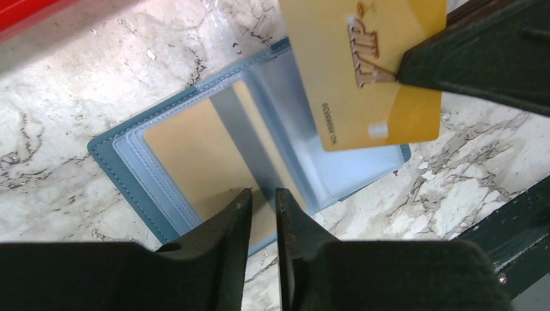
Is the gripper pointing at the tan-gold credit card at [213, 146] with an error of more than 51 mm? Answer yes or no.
no
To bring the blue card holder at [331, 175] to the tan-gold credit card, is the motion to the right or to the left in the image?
left
